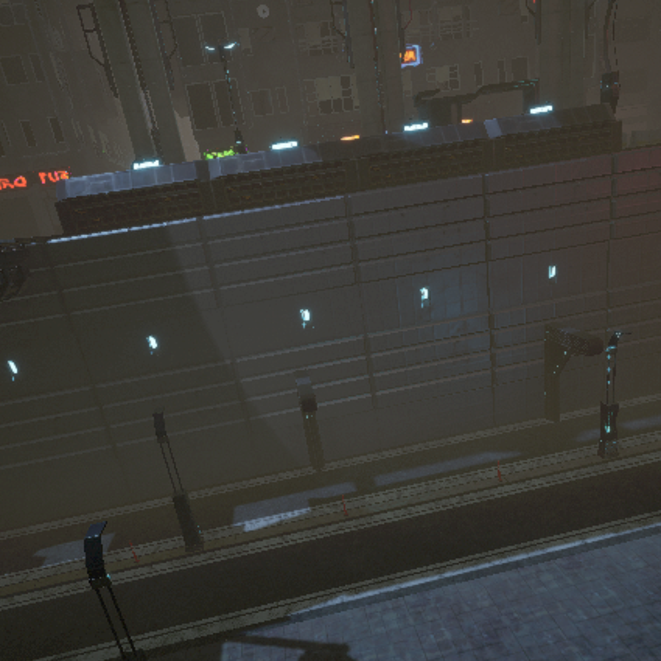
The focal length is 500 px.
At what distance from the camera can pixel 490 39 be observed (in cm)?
3171

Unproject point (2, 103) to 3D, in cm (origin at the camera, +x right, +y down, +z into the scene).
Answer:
(-1756, -1190, 2919)

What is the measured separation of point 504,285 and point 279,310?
10449 millimetres

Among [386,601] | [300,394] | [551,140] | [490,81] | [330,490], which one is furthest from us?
[490,81]

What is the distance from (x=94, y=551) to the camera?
34.2ft

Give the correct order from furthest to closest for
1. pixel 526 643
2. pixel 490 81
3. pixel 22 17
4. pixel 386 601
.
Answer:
pixel 490 81 → pixel 22 17 → pixel 386 601 → pixel 526 643

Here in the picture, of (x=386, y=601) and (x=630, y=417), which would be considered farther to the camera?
(x=630, y=417)

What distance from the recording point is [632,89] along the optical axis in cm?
3602

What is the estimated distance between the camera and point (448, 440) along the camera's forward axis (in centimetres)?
2397

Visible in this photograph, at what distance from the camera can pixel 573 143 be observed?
74.4 feet

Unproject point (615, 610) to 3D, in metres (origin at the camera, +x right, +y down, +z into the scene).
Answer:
(7.93, 7.80, 12.69)

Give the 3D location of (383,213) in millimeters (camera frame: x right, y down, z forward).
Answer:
(2273, -4761, 21738)

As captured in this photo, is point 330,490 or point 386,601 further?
point 330,490

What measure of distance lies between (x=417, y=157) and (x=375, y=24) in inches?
299

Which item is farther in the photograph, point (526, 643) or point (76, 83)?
point (76, 83)

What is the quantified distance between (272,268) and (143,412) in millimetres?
8539

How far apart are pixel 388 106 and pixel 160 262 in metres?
13.0

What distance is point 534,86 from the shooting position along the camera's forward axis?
2533cm

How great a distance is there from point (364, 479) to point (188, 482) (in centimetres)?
840

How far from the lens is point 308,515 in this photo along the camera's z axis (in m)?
19.6

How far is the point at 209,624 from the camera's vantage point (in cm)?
1466

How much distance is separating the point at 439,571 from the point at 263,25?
2944 centimetres

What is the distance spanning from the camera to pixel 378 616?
45.4 feet
